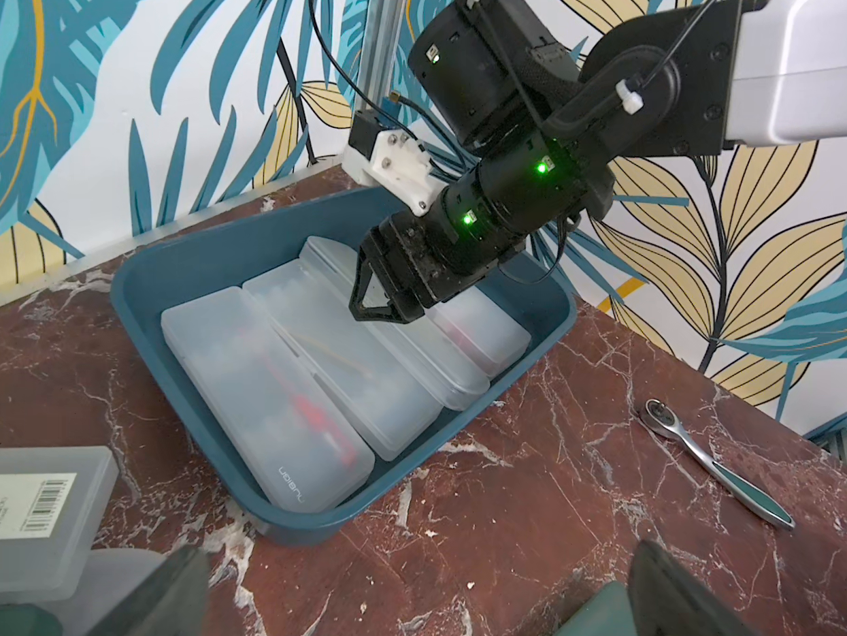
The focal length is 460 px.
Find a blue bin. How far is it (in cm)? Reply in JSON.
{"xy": [206, 261], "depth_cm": 38.8}
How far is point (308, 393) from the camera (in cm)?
35.0
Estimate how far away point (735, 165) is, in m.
0.490
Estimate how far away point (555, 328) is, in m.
0.410
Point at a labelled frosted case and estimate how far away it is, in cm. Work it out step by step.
Pixel: (301, 448)
Edge pixels: (223, 428), (304, 366)
Size in pixels = sqrt((304 - 223)^2 + (428 - 366)^2) = 102 px
Physical size ≈ 7.1 cm
Distance from the camera = focal length * physical size / size in pixels = 460 * 7.1 / 102 = 32.0 cm
